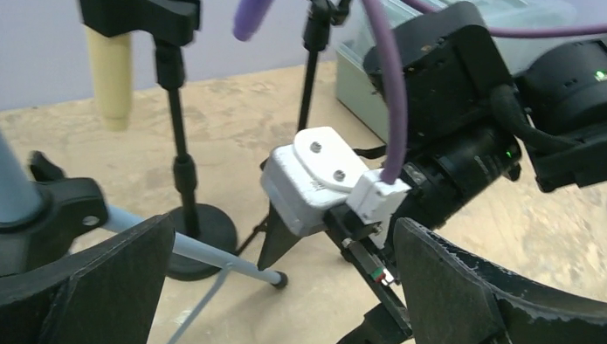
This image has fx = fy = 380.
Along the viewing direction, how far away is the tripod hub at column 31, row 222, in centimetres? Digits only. 16.0
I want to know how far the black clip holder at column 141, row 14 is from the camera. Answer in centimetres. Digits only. 26.4
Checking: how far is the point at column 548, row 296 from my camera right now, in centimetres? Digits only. 7.4
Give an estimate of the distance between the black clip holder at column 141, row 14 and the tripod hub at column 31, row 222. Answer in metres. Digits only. 0.169
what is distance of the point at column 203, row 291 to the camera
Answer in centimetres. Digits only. 44.7
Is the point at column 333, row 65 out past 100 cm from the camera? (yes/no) no
